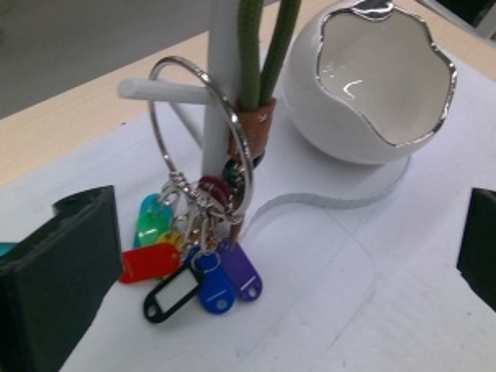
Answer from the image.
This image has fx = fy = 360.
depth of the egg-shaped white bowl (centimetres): 32.2
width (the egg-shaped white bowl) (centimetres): 12.2
